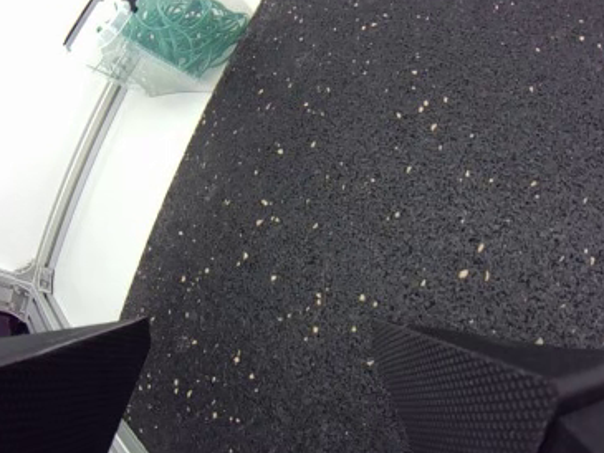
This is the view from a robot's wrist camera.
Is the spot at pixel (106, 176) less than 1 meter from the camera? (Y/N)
Y
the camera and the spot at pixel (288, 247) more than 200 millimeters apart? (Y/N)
Y
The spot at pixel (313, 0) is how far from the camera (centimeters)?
38.9 centimeters
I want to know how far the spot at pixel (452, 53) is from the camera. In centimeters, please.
26.7 centimeters
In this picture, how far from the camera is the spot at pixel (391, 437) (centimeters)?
21.1 centimeters
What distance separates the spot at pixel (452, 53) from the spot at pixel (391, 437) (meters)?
0.287 meters
